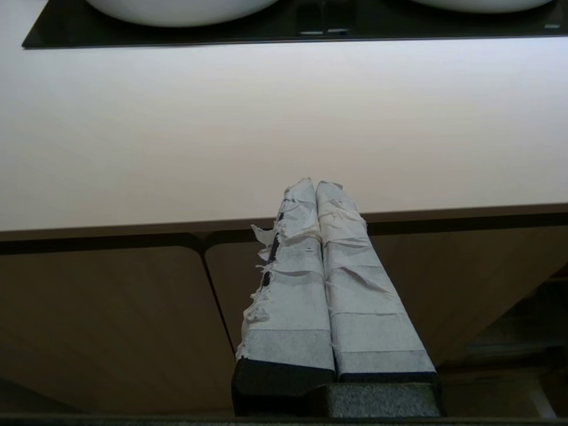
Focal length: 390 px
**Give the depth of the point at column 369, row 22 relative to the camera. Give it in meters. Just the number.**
0.507

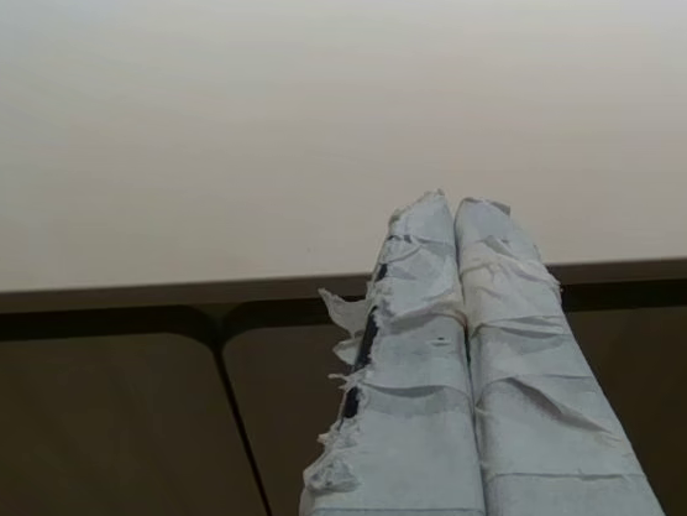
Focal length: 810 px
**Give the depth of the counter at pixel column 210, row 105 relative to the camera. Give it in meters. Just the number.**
0.384

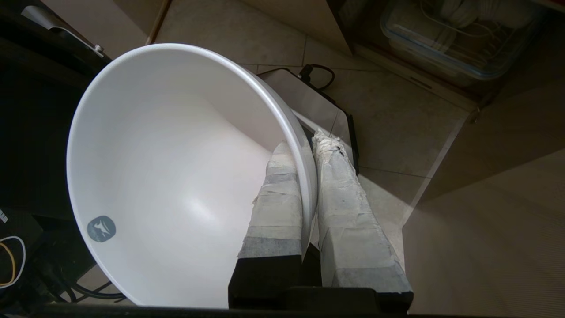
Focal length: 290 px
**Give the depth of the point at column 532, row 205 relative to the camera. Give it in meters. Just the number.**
0.286

